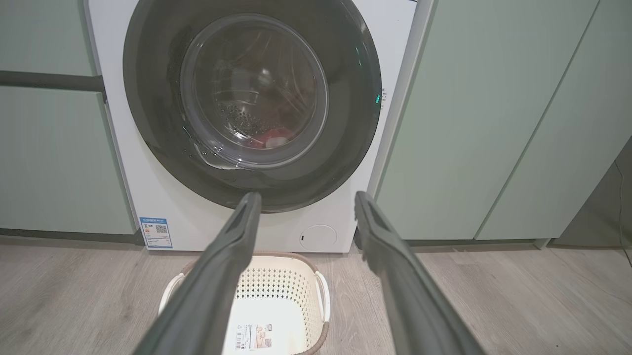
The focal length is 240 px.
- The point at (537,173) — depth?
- The camera is 73.9 cm from the point at (537,173).
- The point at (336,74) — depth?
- The camera is 49.3 cm from the point at (336,74).
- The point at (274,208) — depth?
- The camera is 57.6 cm from the point at (274,208).
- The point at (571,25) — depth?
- The camera is 53.0 cm from the point at (571,25).
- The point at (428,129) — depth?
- The camera is 60.8 cm from the point at (428,129).
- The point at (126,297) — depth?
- The camera is 60.2 cm from the point at (126,297).
